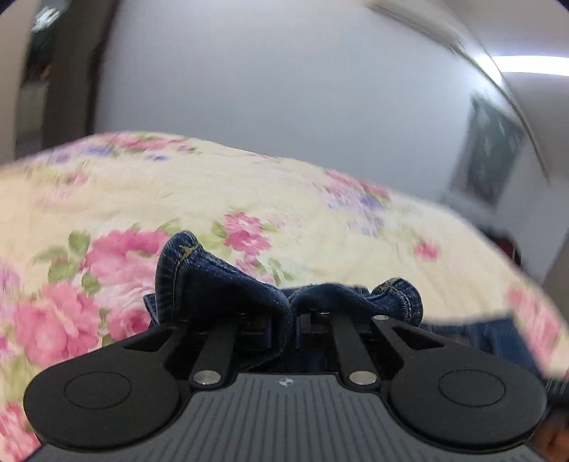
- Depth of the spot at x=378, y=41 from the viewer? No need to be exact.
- Approximately 1.6 m.
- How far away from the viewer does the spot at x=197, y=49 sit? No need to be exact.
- Approximately 1.6 m.
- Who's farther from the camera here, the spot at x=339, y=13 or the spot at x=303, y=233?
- The spot at x=339, y=13.
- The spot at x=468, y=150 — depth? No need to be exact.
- Approximately 2.1 m.
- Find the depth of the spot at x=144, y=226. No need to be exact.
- Approximately 0.4 m.
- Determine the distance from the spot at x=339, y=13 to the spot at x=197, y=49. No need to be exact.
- Approximately 1.1 m.
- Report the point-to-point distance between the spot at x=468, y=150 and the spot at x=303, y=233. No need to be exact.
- Approximately 2.5 m.
